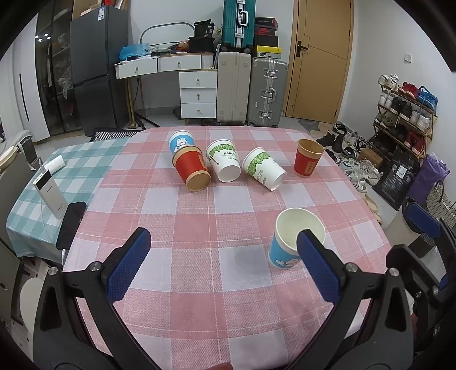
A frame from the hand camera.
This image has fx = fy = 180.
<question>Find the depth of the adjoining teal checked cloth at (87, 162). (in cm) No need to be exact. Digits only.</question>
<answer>59</answer>
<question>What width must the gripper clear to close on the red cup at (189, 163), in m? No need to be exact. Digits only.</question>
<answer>0.06</answer>
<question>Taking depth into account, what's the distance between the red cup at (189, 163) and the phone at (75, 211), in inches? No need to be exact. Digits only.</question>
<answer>16</answer>
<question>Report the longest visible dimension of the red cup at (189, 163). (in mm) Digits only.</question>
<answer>101</answer>
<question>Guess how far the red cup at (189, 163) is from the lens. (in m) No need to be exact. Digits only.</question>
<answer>0.36</answer>
